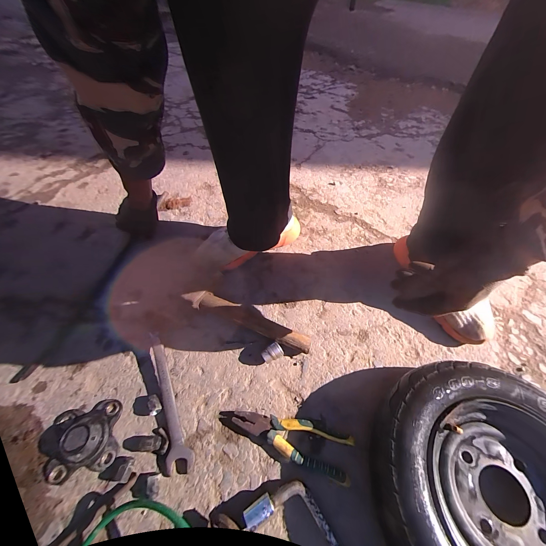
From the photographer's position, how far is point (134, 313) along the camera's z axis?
0.507 m

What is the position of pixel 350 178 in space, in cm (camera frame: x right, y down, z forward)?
(26.4, -31.8, 80.9)

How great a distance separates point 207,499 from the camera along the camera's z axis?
1.136ft

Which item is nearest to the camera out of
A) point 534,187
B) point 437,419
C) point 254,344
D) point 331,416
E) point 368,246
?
point 534,187

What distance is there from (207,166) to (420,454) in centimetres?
89.6

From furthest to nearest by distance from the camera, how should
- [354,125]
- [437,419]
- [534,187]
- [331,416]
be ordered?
[354,125] > [331,416] > [437,419] > [534,187]

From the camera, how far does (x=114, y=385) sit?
43.1 cm

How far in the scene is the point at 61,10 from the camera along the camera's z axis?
0.229 metres

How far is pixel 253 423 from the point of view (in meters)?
0.390

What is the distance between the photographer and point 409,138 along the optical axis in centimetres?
100.4

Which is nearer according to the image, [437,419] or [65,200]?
[437,419]

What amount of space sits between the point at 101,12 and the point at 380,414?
592 millimetres

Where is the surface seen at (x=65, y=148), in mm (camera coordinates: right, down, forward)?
(-714, -429, 824)

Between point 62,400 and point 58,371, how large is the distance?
56 mm

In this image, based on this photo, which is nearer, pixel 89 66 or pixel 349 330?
pixel 89 66

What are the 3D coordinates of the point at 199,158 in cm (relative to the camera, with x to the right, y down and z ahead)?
(-26.5, -41.0, 85.8)

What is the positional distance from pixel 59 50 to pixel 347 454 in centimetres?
64.1

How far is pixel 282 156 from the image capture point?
402 millimetres

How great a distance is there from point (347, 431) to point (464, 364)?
217 millimetres

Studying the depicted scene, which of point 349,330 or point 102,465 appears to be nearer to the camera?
point 102,465

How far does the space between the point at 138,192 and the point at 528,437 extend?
76.8 centimetres

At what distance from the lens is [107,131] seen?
1.143 feet

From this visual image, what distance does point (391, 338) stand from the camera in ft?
1.599
